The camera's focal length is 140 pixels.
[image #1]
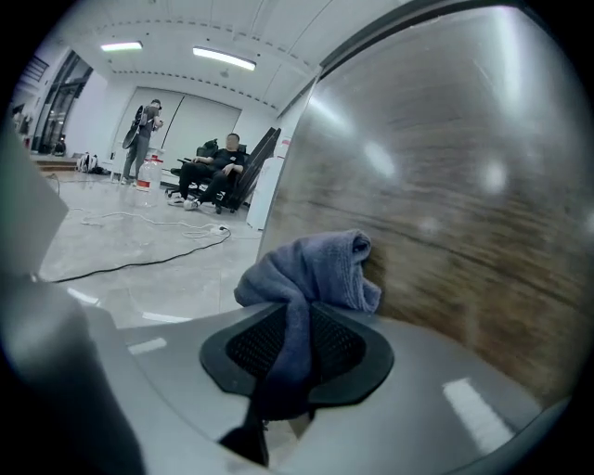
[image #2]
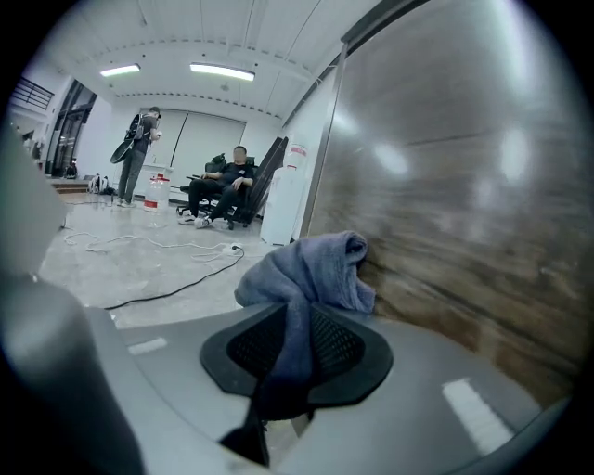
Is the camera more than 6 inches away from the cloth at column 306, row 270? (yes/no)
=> No.
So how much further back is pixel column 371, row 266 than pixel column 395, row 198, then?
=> Approximately 1.1 inches.
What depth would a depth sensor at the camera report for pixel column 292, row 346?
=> Approximately 3.5 inches.
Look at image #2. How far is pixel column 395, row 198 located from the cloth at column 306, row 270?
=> Approximately 3.1 inches.
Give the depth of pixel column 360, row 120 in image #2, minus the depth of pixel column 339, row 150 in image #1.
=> -1.1 inches.
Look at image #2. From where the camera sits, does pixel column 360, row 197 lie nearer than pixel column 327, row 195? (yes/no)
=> Yes.
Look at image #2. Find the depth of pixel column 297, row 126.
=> Approximately 82.9 inches.
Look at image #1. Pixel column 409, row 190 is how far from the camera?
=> Approximately 2.5 inches.
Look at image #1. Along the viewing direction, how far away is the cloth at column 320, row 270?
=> Approximately 3.9 inches.
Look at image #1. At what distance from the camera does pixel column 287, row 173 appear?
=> Approximately 8.5 inches.
